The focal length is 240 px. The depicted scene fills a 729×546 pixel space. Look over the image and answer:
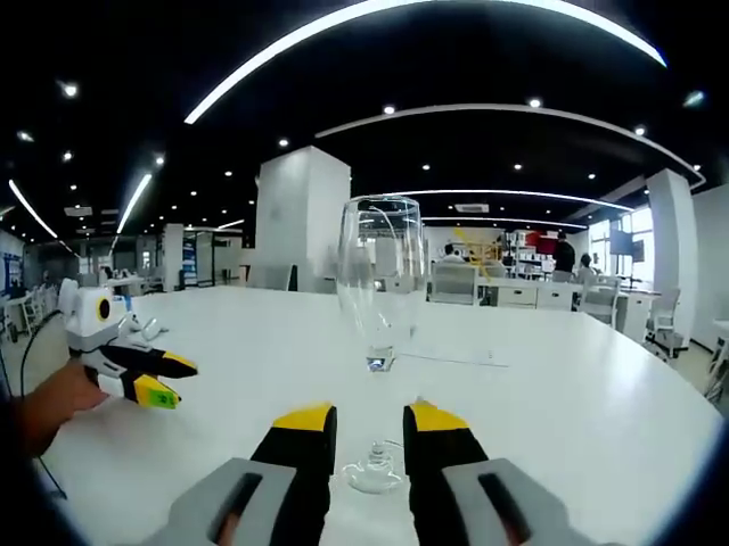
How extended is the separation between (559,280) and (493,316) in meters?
3.18

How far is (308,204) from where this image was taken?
2720 mm

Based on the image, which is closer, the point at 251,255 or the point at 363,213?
the point at 363,213

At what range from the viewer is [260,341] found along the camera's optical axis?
1.721 feet

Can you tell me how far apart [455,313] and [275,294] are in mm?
930

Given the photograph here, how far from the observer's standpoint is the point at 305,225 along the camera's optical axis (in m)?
2.77

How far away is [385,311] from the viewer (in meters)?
0.14

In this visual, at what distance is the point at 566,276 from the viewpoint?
2744mm

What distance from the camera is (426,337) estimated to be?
1.876ft

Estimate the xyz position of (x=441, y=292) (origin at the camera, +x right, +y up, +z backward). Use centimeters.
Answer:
(71.7, -2.6, -225.6)

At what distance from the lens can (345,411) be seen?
28.3 cm

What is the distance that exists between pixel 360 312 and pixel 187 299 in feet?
4.25

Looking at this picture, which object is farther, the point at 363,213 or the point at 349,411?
the point at 349,411

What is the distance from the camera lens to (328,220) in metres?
3.13

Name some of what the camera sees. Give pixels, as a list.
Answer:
- clear stemmed glass [379, 295]

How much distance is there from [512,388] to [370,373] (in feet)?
0.78

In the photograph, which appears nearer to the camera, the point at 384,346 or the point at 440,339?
the point at 384,346

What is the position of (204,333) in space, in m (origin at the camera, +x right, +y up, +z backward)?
(-0.442, -0.119, -0.541)
